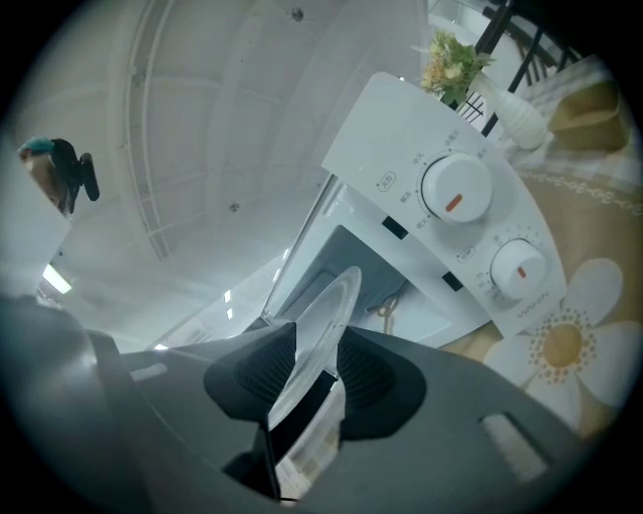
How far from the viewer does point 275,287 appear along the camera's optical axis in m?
0.25

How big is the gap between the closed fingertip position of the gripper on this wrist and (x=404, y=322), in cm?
18.7

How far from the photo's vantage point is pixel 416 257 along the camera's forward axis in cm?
12.5

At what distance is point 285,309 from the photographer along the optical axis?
337mm

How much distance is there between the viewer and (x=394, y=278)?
36.0 centimetres

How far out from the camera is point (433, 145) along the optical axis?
0.06m

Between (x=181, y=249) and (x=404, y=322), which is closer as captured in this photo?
(x=404, y=322)

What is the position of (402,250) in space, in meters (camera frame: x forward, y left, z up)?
(0.129, -0.076, 0.002)

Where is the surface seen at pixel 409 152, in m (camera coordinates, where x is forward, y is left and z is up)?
(0.071, -0.052, 0.059)

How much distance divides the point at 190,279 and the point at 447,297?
3125 millimetres

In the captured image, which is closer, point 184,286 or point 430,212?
point 430,212

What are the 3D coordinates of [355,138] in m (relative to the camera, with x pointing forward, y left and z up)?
(0.082, -0.022, 0.073)

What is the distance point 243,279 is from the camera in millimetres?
3079

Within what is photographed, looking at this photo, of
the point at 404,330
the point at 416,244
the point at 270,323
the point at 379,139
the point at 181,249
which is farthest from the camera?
the point at 181,249

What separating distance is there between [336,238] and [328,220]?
2.4cm

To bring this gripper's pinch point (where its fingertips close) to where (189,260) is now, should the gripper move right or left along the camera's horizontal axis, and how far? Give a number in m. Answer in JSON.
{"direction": "left", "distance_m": 2.178}

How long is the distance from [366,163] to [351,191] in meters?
0.04

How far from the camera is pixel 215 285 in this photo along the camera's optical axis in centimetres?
253.7

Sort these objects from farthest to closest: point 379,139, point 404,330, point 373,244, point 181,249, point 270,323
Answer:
point 181,249, point 270,323, point 404,330, point 373,244, point 379,139

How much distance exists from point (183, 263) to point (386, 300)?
292.5 cm

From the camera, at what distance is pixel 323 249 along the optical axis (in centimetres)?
17.2

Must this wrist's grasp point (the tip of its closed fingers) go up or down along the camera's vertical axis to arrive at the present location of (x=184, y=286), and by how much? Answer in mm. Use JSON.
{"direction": "down", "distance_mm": 524}

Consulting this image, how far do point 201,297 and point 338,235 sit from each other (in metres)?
3.16

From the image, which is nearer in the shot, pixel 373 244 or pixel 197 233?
pixel 373 244

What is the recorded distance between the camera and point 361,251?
1.385ft

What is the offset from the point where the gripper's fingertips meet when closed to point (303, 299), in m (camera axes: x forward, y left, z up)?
(0.286, 0.036, -0.072)

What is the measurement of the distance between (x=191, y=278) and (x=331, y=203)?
9.962ft
